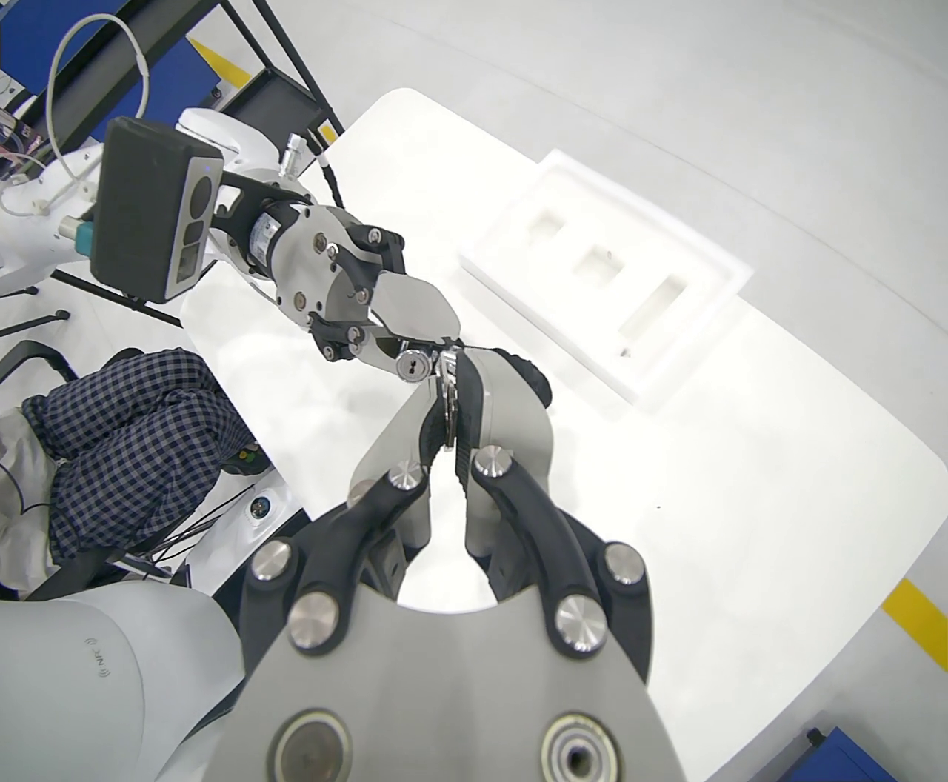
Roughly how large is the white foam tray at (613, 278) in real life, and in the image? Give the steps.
Actual size ~ 29.3 cm
Edge pixels: (517, 195), (693, 338)
Apparent size = sqrt((693 - 517)**2 + (338 - 195)**2) = 227 px
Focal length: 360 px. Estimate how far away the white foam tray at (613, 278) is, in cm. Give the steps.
Distance = focal length * actual size / apparent size = 360 * 29.3 / 227 = 46.5 cm
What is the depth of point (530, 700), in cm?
4.9
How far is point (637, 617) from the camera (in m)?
0.061
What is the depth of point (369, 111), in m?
0.630
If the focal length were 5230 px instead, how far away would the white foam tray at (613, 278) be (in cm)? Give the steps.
Distance = focal length * actual size / apparent size = 5230 * 29.3 / 227 = 675.1 cm
